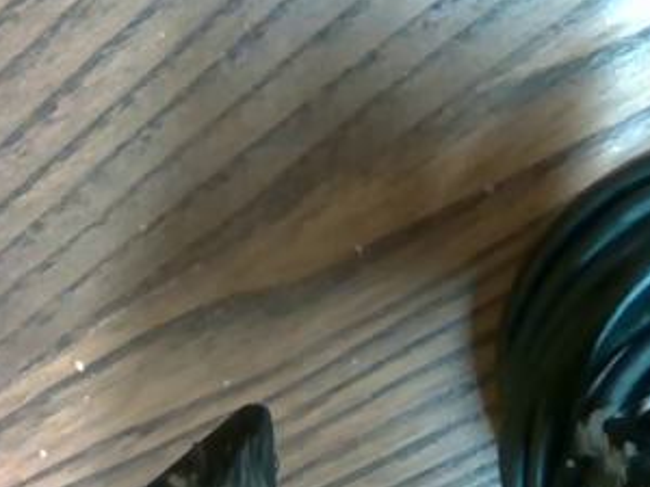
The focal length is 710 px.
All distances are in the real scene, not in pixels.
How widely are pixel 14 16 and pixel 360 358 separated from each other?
8.1 cm

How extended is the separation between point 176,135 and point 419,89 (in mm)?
41

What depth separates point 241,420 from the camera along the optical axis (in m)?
0.09

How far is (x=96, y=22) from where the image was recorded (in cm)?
11.9

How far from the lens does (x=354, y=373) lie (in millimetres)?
128

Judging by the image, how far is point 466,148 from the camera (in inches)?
4.46

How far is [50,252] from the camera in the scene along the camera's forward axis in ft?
0.43

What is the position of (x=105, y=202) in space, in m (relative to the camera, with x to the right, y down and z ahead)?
(-0.037, -0.007, 0.127)

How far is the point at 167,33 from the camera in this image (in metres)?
0.12

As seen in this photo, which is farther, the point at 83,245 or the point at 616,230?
the point at 83,245

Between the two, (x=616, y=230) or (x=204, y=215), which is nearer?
(x=616, y=230)

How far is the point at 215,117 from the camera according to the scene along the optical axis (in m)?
0.12

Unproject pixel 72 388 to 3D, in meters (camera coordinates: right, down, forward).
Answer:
(-0.045, 0.026, 0.138)

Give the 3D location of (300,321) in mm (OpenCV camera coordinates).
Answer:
(-4, 14, 127)

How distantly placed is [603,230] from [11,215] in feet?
0.33

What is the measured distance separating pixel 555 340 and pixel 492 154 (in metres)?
0.03

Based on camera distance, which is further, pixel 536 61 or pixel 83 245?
pixel 83 245

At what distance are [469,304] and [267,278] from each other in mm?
35

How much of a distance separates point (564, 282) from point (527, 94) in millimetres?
31

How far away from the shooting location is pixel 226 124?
0.12 m

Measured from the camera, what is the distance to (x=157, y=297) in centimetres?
13.1
